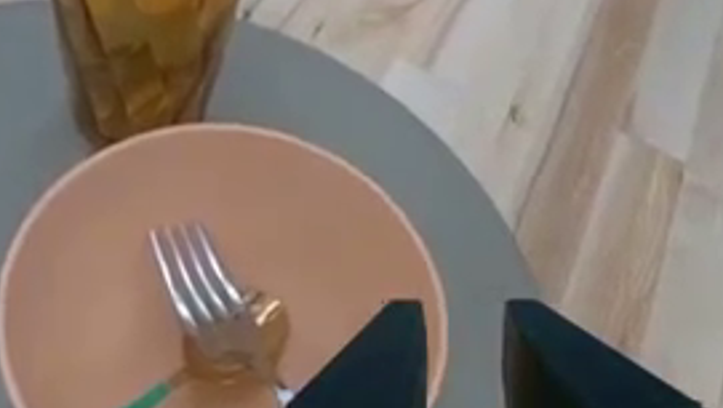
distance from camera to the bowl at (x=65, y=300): 12.1in
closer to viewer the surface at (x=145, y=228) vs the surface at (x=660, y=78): the surface at (x=145, y=228)
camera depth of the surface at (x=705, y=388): 16.2in
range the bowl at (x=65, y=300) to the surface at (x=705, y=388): 11.6in
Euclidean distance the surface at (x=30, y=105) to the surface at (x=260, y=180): 5.4in
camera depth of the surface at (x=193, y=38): 13.3in
